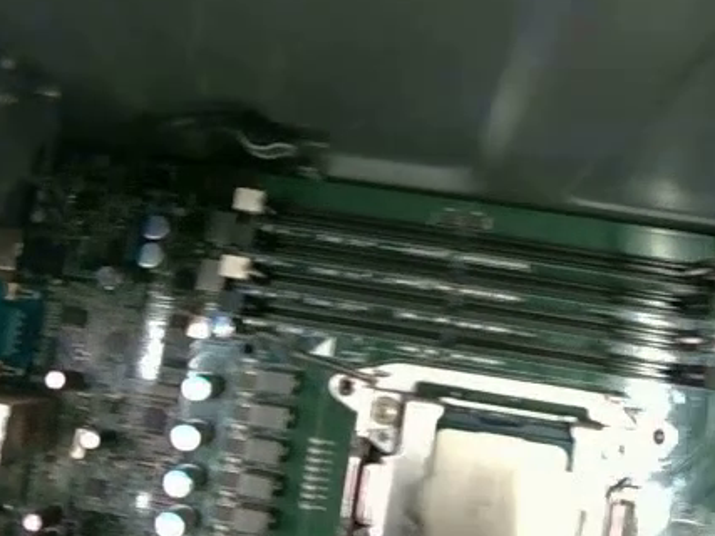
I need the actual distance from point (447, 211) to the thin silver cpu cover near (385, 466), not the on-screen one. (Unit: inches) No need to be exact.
around 3 inches

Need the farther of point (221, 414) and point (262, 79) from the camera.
point (221, 414)

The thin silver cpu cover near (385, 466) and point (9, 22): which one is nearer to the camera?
point (9, 22)

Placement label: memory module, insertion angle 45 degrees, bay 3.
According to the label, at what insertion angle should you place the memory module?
45 degrees

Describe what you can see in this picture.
A slightly blurry view shows a green computer motherboard inside a dark case, with long parallel memory slots, a metal processor bracket and many small components.

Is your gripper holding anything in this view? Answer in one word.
No

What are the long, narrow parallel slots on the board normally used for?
They are used to hold a computer's memory modules.

